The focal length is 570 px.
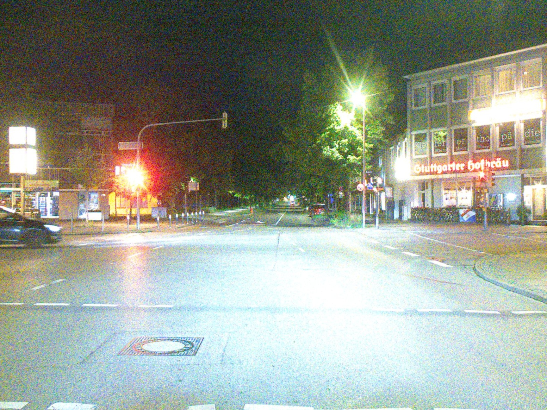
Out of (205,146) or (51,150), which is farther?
(205,146)

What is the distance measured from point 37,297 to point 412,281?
22.9ft

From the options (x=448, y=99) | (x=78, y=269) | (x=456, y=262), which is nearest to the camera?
(x=78, y=269)

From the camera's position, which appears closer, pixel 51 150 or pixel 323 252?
pixel 323 252

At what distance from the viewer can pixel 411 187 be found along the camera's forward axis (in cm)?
4724

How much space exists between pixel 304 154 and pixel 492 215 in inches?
574

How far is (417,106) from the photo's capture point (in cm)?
4082

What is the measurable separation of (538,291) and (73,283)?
27.2 feet

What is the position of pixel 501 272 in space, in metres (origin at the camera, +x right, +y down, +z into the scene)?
(4.90, 1.39, 12.14)

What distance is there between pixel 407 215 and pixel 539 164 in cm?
1546

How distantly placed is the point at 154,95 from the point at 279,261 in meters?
48.3

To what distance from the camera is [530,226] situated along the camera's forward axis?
110 ft

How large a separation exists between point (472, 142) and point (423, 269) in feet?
84.3

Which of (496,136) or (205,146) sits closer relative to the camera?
(496,136)

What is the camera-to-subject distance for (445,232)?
30109 mm

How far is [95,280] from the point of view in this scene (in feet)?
36.7

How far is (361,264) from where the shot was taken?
14.7m

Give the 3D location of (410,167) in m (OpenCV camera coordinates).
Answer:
(9.78, -2.57, 40.49)

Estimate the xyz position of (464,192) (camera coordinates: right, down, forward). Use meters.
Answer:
(13.99, -0.87, 41.49)

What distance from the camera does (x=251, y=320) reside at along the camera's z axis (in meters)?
7.62

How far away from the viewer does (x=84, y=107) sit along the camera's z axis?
171ft

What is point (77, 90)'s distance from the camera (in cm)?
5776

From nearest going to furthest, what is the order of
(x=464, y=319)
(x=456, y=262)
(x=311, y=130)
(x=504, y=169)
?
(x=464, y=319) → (x=456, y=262) → (x=504, y=169) → (x=311, y=130)
